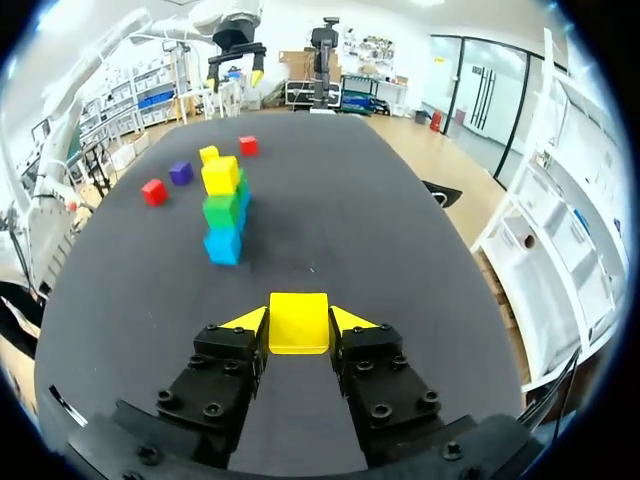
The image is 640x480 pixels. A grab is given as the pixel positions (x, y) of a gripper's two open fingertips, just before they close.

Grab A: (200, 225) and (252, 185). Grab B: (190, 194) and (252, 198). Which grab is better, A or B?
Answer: B

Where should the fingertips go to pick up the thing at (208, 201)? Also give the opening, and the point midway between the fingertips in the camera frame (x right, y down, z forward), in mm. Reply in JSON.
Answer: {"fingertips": [[192, 192], [258, 186]], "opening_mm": 78, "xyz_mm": [-90, -48, 214]}

